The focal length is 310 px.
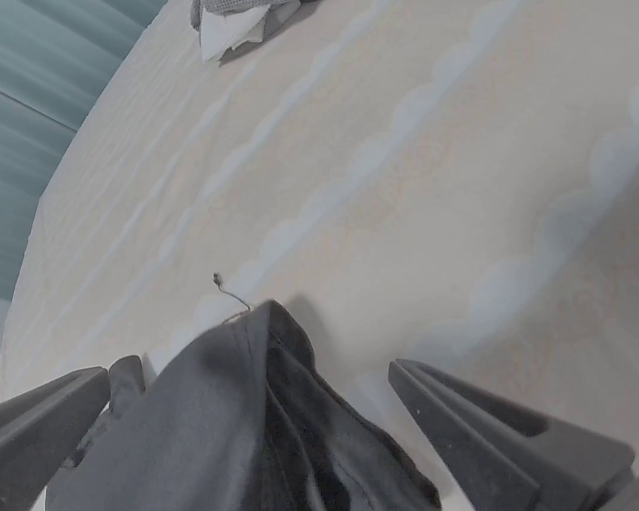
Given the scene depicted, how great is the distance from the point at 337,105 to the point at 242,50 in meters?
0.158

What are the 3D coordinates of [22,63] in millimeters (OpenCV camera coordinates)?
(-1218, -807, 744)

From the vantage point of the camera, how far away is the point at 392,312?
112mm

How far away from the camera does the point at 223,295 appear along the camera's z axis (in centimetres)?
15.8

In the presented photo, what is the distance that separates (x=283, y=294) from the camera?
13.9cm

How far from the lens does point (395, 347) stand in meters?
0.107

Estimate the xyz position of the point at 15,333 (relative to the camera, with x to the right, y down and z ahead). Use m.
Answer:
(-0.721, 0.224, 0.513)

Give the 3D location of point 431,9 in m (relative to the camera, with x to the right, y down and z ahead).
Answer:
(0.067, -0.125, 0.134)

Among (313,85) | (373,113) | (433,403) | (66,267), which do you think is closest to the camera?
(433,403)

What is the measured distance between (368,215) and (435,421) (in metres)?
0.078

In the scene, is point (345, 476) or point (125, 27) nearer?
point (345, 476)

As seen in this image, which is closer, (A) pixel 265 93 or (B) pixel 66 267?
(A) pixel 265 93

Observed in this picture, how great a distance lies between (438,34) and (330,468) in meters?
0.185

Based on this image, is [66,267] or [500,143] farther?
[66,267]

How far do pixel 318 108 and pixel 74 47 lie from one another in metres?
1.434

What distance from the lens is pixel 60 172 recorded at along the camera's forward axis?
0.825 m

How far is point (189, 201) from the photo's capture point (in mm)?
206

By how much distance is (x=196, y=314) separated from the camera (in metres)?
0.165

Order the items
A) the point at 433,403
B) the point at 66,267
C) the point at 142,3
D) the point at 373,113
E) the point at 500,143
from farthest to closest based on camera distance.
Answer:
the point at 142,3, the point at 66,267, the point at 373,113, the point at 500,143, the point at 433,403

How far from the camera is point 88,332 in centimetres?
24.8

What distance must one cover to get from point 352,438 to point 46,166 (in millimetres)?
1797

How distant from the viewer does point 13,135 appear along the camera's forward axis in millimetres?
921

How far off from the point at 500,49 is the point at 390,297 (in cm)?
11.3
